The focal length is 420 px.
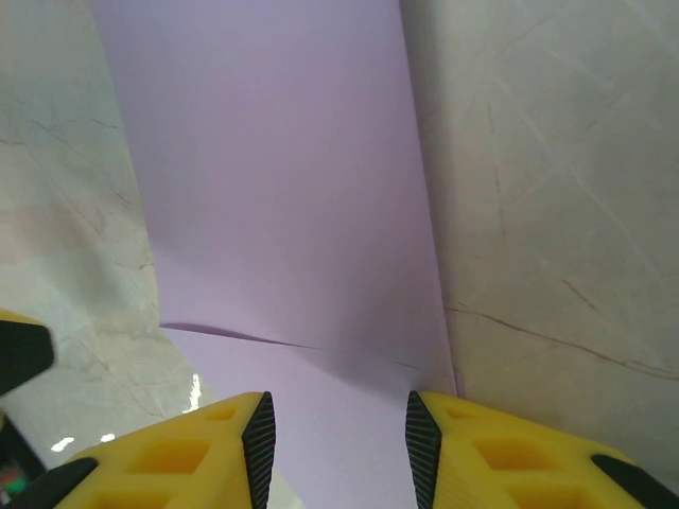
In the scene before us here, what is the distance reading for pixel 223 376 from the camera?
135 millimetres

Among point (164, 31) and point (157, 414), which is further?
point (157, 414)

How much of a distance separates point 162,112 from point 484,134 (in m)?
0.090

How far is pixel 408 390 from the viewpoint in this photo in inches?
3.70

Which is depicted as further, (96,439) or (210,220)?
(96,439)

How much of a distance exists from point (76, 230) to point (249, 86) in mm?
115

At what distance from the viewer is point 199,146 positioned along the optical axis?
11.2 centimetres

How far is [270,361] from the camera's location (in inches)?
4.68

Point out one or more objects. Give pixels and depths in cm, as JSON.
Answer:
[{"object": "sheet", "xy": [276, 212], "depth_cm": 10.3}]

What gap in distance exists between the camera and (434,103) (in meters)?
0.074

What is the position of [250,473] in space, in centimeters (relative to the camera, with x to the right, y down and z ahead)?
(-1.5, 3.9, 7.4)

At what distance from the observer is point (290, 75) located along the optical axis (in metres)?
0.090

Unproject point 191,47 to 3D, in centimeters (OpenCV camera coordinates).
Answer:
(-3.6, -5.3, 10.4)

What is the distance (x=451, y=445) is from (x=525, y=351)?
23mm

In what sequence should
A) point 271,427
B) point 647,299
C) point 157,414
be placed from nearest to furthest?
point 647,299 → point 271,427 → point 157,414

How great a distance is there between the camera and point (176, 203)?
0.125 meters

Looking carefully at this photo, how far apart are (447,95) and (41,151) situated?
16.9 centimetres

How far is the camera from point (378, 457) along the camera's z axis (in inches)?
4.13
